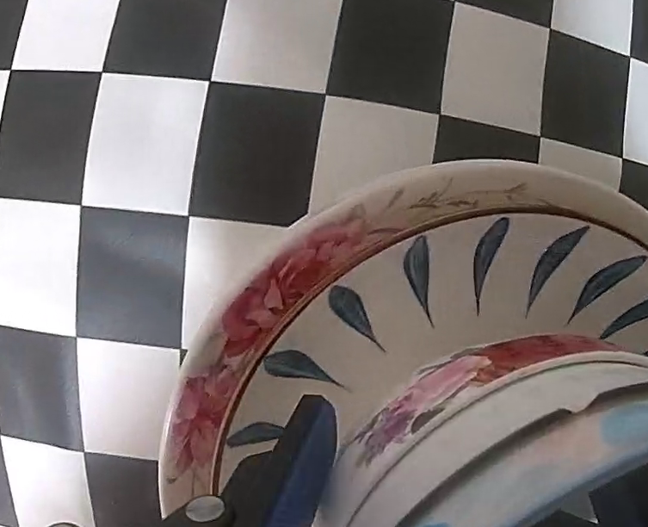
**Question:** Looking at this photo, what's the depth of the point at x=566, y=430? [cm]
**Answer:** 6.9 centimetres.

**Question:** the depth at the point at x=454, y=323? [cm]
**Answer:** 14.9 centimetres.

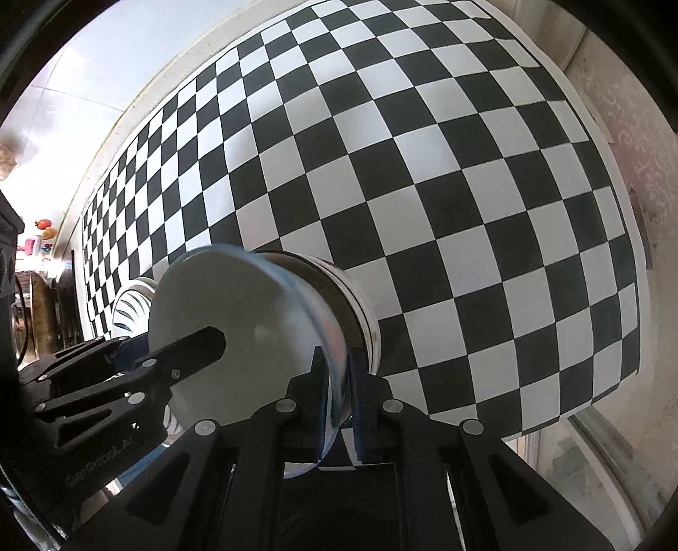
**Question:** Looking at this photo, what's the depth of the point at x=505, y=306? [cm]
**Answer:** 15.6 centimetres.

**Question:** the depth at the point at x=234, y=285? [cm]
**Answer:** 13.9 centimetres.

